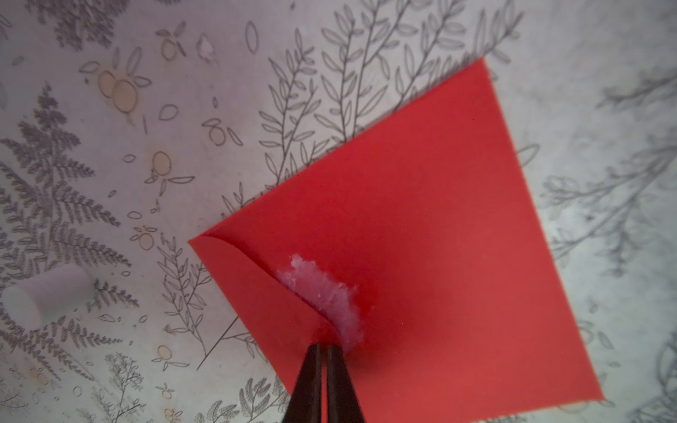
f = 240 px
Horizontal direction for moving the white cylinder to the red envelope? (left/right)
Right

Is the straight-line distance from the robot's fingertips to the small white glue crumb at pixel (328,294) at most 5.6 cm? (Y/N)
Y

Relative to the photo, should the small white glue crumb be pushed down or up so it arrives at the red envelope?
Up

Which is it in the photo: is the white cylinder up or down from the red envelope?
Down

